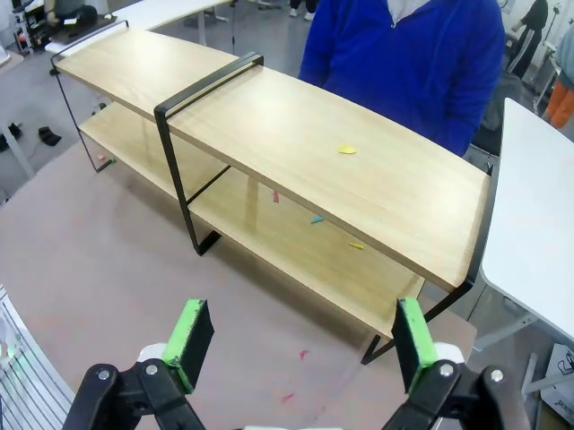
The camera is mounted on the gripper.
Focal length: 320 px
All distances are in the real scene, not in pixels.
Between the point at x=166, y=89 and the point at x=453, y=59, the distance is 50.7 centimeters.
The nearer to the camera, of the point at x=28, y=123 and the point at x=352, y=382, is the point at x=352, y=382.
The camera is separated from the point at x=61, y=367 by 48.5 centimeters.
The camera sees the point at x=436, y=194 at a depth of 35.0 centimeters.
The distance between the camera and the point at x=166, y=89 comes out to 43.5 centimeters.
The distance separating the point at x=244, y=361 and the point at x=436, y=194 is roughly 42.6 centimeters.
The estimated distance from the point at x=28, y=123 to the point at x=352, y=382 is 329.7 centimeters.
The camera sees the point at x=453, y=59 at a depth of 49.8 centimeters.
